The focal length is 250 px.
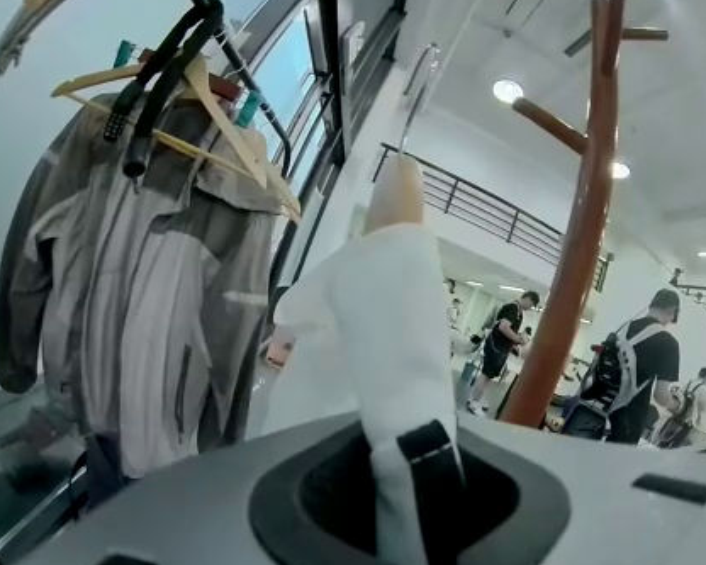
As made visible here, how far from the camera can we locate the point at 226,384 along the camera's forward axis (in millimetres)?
492

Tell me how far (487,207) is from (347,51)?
424.0 cm

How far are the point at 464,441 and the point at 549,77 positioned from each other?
16.329ft

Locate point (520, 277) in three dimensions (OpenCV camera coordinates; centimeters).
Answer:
(356.1, -11.7, 475.6)

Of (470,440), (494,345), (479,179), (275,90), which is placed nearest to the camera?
(470,440)

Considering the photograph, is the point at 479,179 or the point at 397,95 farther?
the point at 479,179

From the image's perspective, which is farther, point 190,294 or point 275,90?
point 275,90

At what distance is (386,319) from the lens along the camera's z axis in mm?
85

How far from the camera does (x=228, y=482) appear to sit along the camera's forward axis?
0.179 ft

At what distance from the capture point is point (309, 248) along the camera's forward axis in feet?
11.171

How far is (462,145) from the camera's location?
443.3cm

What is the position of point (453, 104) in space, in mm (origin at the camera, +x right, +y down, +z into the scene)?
(1798, -3437, 4045)

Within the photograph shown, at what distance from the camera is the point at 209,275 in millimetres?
470

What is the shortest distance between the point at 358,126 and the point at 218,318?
3.652m

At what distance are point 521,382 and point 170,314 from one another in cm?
55.6

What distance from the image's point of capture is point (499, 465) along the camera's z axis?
53 mm

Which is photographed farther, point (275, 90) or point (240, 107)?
point (275, 90)

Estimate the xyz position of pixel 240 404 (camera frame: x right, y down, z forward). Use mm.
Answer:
(-260, 270, 537)

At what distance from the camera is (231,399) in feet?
1.680

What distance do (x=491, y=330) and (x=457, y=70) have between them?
13.771 ft

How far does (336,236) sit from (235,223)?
3103 millimetres

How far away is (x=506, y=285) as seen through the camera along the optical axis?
191.58 inches

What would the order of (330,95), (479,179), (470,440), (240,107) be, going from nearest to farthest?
(470,440) → (240,107) → (330,95) → (479,179)
